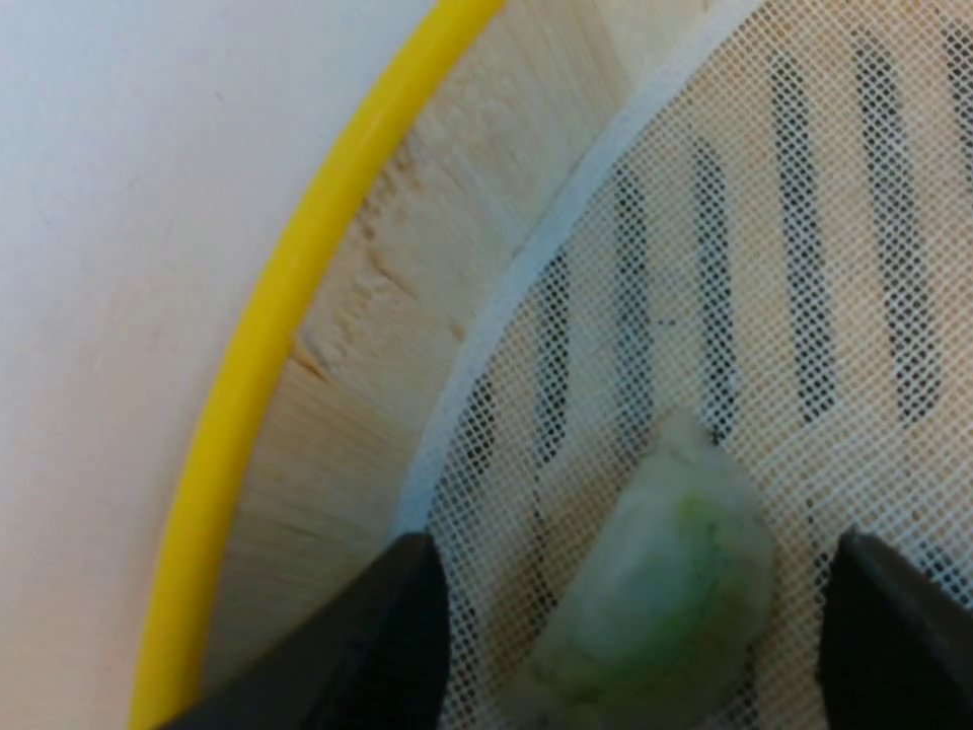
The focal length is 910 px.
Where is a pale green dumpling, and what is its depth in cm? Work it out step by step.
Pixel: (634, 662)
Opposite edges: (586, 558), (746, 650)
Span in the image = √((746 − 586)² + (650 − 558)²) = 185 px
Actual span ≈ 2.6 cm
Distance from the camera = focal length × actual span / span in the image = 910 × 2.6 / 185 = 12.8 cm
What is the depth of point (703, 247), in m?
0.148
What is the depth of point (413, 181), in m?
0.129
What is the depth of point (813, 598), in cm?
12.6
